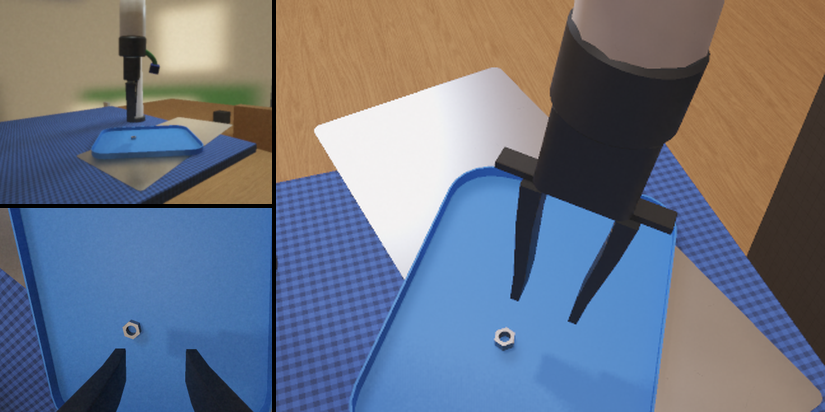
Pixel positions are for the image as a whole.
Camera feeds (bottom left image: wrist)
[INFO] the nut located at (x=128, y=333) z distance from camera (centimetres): 22
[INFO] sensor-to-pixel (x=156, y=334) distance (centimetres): 22
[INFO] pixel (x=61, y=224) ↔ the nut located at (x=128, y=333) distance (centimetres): 12
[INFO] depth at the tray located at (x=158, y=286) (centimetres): 21
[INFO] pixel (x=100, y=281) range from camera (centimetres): 22
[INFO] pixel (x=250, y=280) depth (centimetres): 19
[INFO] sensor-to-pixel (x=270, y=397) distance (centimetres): 20
